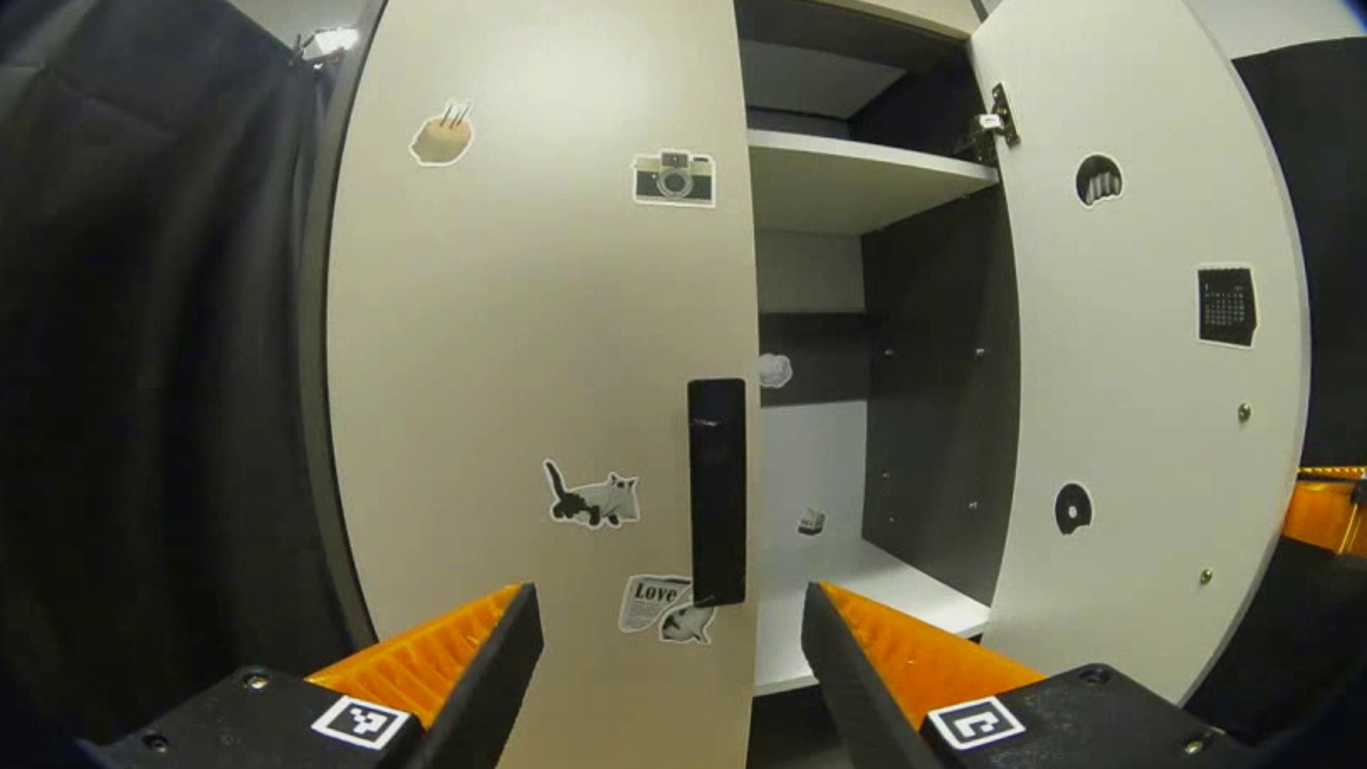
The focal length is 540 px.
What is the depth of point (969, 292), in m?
0.394
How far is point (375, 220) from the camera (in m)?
0.248
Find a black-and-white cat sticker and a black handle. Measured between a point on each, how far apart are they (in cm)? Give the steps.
Black-and-white cat sticker: at (597, 504), depth ≈ 27.6 cm
Black handle: at (716, 395), depth ≈ 24.9 cm
Difference across the image ≈ 9.2 cm
Depth difference = 27.6 − 24.9 = 2.7 cm
Total distance = √(difference across the image² + depth difference²) = √(9.2² + 2.7²) = 9.6 cm
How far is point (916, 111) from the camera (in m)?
0.419
